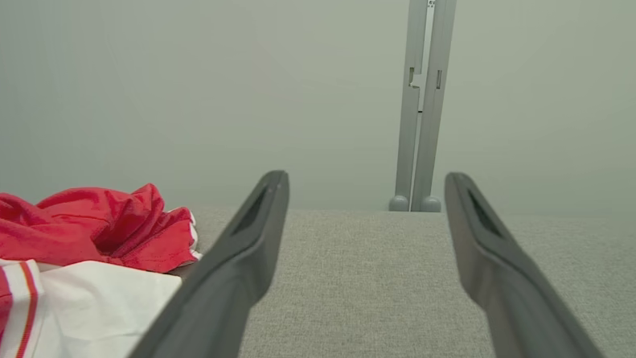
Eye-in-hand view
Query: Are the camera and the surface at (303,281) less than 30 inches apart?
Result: yep
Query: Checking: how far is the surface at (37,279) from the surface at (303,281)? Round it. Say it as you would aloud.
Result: eight inches
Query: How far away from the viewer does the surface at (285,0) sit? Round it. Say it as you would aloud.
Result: twenty-seven inches
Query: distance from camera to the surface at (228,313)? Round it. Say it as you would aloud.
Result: three inches
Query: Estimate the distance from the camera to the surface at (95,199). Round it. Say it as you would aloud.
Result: fourteen inches
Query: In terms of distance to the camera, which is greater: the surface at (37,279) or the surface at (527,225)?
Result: the surface at (527,225)
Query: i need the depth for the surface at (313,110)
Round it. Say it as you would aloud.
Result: thirty inches
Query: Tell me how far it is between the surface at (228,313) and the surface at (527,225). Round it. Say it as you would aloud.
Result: nineteen inches
